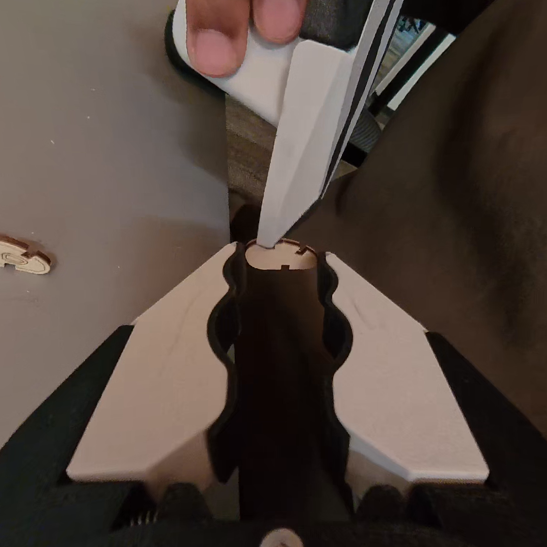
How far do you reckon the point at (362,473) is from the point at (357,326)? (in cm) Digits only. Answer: 3.5
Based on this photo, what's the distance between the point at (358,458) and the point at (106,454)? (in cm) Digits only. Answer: 4.3
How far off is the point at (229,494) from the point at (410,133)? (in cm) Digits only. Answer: 23.1
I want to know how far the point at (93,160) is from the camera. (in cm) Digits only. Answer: 20.2
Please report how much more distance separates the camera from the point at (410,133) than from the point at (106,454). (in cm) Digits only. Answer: 18.8
